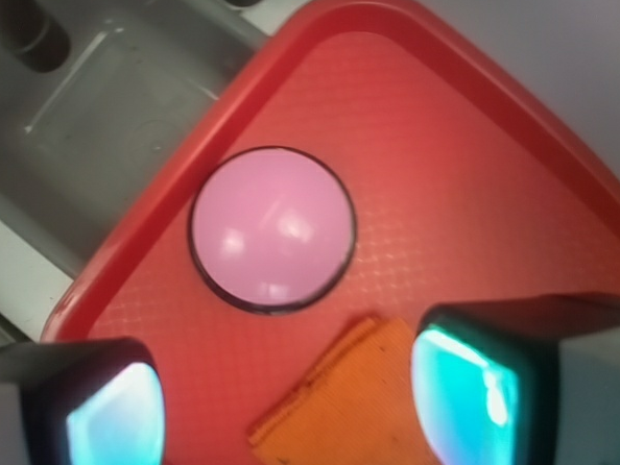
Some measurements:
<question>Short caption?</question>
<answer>Items on a red tray</answer>
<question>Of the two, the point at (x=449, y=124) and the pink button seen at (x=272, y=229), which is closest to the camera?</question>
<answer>the pink button seen at (x=272, y=229)</answer>
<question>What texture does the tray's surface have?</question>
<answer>The tray's surface has a fine, grid-like raised texture.</answer>
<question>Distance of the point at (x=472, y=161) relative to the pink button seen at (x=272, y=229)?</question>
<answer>4.8 inches</answer>
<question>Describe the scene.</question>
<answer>A red tray with a raised rim holds a round pink object with a dark edge and a folded orange cloth. The gripper's two fingers show at the lower corners, with glowing blue-green surfaces. A grey container sits beyond the tray at the upper left.</answer>
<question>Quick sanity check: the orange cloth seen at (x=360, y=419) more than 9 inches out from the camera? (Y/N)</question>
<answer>N</answer>
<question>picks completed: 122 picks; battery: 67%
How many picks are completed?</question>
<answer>122 picks have been completed.</answer>
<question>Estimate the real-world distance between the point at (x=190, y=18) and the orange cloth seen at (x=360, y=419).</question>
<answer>9.7 inches</answer>
